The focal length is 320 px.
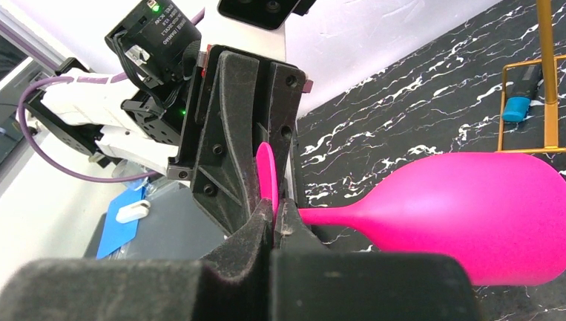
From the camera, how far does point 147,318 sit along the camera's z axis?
29mm

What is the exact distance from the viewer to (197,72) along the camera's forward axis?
0.201 metres

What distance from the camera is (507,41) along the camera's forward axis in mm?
521

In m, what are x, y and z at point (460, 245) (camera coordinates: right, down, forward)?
(0.081, 0.039, 0.143)

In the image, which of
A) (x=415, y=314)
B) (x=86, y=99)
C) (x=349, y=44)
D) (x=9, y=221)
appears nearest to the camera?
(x=415, y=314)

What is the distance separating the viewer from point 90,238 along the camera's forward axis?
2250mm

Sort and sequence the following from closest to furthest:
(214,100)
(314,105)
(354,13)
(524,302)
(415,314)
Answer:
(415,314) → (214,100) → (524,302) → (354,13) → (314,105)

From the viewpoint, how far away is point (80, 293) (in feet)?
0.102

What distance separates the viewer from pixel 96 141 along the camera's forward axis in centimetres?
49.2

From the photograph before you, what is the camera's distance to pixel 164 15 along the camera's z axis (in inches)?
9.38

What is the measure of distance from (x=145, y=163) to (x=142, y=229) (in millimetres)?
436

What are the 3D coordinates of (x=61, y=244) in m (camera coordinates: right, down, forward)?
(-1.424, 0.539, 2.091)

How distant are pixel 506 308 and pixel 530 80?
31.4 centimetres

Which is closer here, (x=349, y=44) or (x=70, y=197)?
(x=349, y=44)

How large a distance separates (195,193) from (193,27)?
0.136 meters

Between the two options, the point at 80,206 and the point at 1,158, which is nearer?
the point at 1,158

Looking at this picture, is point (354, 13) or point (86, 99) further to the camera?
point (354, 13)

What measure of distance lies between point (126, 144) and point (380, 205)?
0.416 metres

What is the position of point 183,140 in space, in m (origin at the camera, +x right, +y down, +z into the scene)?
(-0.066, -0.013, 0.217)

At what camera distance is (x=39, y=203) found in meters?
2.082

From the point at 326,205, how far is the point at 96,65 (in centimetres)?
55.3

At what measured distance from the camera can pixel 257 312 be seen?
0.055 meters

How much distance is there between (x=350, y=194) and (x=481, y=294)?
0.232m
